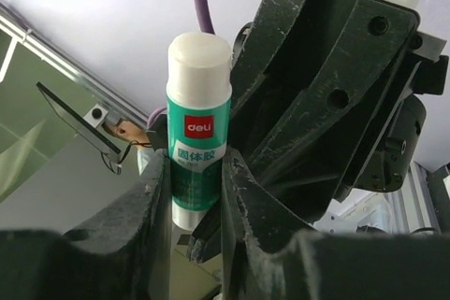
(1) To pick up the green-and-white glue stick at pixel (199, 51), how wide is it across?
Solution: 1.8 centimeters
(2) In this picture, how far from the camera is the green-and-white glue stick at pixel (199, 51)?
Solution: 10.9 centimeters
